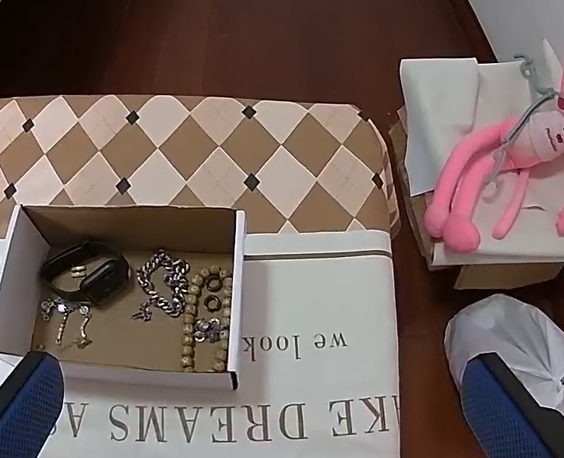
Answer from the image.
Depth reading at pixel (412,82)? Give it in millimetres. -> 865 mm
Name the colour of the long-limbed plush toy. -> Pink
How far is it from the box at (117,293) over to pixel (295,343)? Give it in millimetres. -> 153 mm
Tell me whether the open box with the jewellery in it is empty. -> No, it isn't
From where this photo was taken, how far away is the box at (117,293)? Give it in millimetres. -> 382 mm
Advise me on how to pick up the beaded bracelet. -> Pinch it gently and lift slowly
